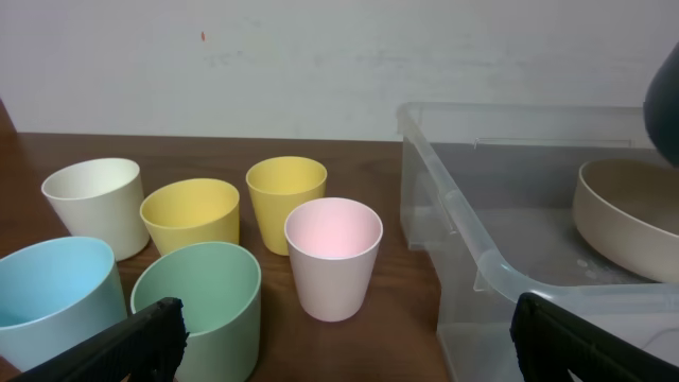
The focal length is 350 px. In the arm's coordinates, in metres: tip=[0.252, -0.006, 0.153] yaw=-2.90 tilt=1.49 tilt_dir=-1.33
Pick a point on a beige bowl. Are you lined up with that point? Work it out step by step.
Beige bowl: at (626, 202)
Spot straight below the gripper: below the image
Offset right in the image ≈ 0.320 m
Offset up in the image ≈ 0.256 m
Image right, in the arm's axes = (cos(yaw), sin(yaw)) = (cos(-2.90), sin(-2.90)) = (-0.971, -0.239)
Image up, in the arm's axes = (-sin(yaw), cos(yaw)) = (0.239, -0.971)
Move = offset right × image right + offset up × image up = 0.320 × (-0.971, -0.239) + 0.256 × (0.239, -0.971) = (-0.250, -0.325) m
Goal = tip + move = (0.252, -0.006) + (-0.250, -0.325) = (0.002, -0.331) m
Length of the move = √((-0.250)² + (-0.325)²) = 0.410 m
Lined up (within 0.02 m)? 0.410 ≥ 0.02, so no
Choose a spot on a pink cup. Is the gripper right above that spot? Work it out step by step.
Pink cup: at (333, 224)
Spot straight below the gripper: below the image
Offset right in the image ≈ -0.002 m
Offset up in the image ≈ 0.181 m
Image right, in the arm's axes = (cos(yaw), sin(yaw)) = (cos(-2.90), sin(-2.90)) = (-0.971, -0.239)
Image up, in the arm's axes = (-sin(yaw), cos(yaw)) = (0.239, -0.971)
Move = offset right × image right + offset up × image up = -0.002 × (-0.971, -0.239) + 0.181 × (0.239, -0.971) = (0.045, -0.175) m
Goal = tip + move = (0.252, -0.006) + (0.045, -0.175) = (0.297, -0.181) m
Length of the move = √(0.045² + (-0.175)²) = 0.181 m
Lined up (within 0.02 m)? 0.181 ≥ 0.02, so no
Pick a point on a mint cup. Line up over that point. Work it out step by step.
Mint cup: at (208, 275)
Spot straight below the gripper: below the image
Offset right in the image ≈ -0.092 m
Offset up in the image ≈ 0.120 m
Image right, in the arm's axes = (cos(yaw), sin(yaw)) = (cos(-2.90), sin(-2.90)) = (-0.971, -0.239)
Image up, in the arm's axes = (-sin(yaw), cos(yaw)) = (0.239, -0.971)
Move = offset right × image right + offset up × image up = -0.092 × (-0.971, -0.239) + 0.120 × (0.239, -0.971) = (0.118, -0.095) m
Goal = tip + move = (0.252, -0.006) + (0.118, -0.095) = (0.370, -0.101) m
Length of the move = √(0.118² + (-0.095)²) = 0.151 m
Lined up to begin with (within 0.02 m)? 0.151 ≥ 0.02, so no
